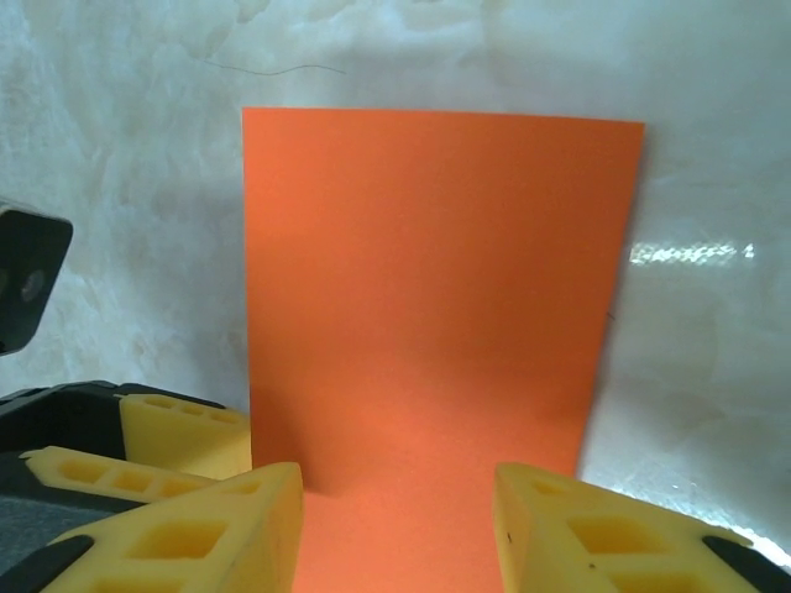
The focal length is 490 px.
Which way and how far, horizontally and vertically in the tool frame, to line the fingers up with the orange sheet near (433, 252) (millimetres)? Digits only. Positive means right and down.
8, -35
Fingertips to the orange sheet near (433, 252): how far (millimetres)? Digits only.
50
